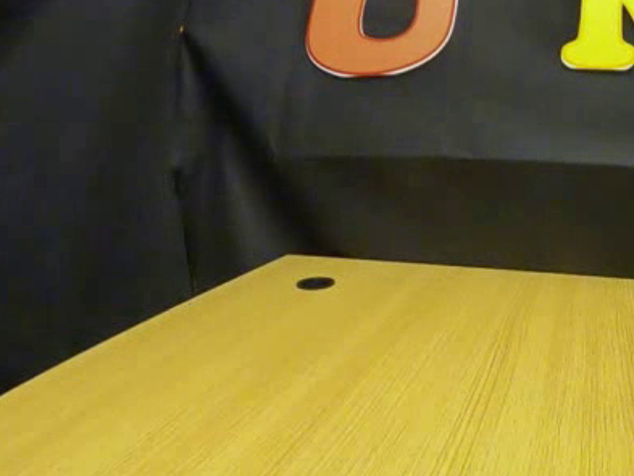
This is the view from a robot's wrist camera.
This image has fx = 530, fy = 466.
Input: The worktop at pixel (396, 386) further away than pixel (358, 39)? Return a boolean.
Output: False
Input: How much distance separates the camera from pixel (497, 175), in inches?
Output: Approx. 26.7 inches.
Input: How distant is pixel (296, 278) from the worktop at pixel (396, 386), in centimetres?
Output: Approx. 34.4 centimetres.
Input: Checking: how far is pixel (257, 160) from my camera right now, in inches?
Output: Approx. 33.9 inches.
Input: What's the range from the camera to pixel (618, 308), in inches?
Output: Approx. 19.7 inches.
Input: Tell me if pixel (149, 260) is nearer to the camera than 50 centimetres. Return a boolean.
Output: False
